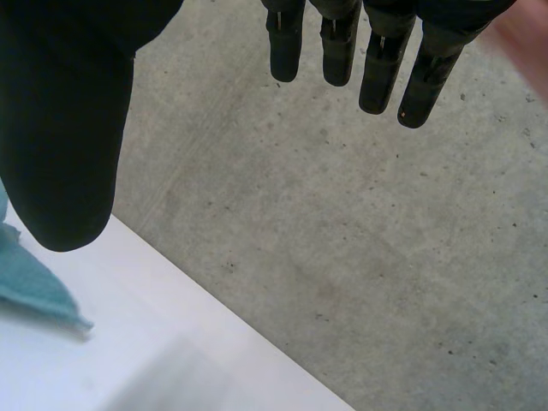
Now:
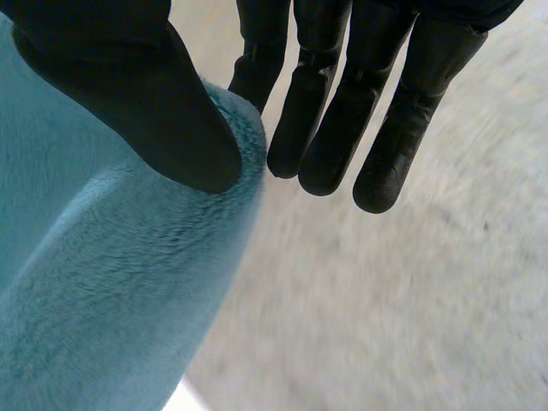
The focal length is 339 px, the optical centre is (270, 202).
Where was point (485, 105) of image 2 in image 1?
out of view
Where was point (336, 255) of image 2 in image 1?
[324, 146]
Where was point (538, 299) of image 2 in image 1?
[509, 156]
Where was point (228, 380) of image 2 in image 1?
[239, 276]
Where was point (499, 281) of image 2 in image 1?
[476, 146]
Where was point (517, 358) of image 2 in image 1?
[492, 211]
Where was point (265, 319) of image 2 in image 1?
[265, 217]
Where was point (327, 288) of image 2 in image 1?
[319, 178]
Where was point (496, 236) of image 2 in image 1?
[471, 105]
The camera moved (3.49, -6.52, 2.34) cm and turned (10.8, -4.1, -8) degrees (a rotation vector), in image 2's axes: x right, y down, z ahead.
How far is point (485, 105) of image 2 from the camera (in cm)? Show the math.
Match in image 1: out of view, so can't triangulate
Estimated depth ≈ 59.9 cm
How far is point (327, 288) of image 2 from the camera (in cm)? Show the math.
Match in image 1: (319, 178)
Lens distortion: small
Without the rotation = (319, 178) rotated by (-10.8, 4.1, 8) degrees = (343, 251)
Shift in y = 251 − 288 = -37 px
Pixels from centre = 251 − 202 = 49 px
Depth = (focal length × move down − pixels from centre × move ahead) ÷ shift = (339 × (-6.52) − 49 × 2.34) ÷ (-37) = (-2210.28 − 114.66) ÷ (-37) = -2324.94 ÷ (-37) = 62.8 cm
